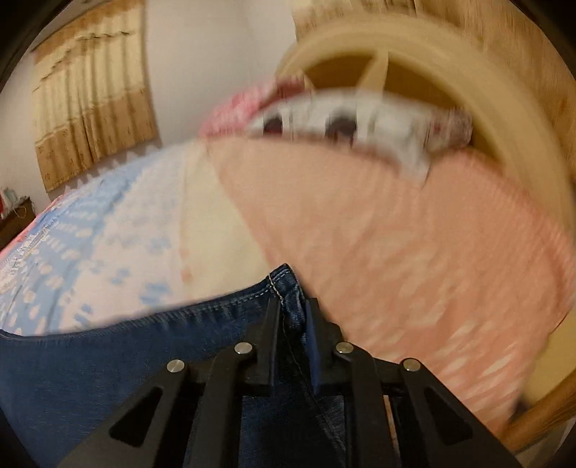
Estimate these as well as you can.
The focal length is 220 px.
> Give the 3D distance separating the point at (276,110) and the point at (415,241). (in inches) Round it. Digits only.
22
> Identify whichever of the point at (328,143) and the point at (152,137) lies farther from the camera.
point at (152,137)
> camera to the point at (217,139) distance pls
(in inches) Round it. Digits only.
31
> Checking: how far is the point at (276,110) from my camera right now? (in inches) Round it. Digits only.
21
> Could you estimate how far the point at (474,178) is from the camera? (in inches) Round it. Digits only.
11
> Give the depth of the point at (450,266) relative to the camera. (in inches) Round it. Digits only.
6
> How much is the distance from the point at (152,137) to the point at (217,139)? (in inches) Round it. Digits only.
55
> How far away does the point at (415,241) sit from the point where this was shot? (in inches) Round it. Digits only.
7
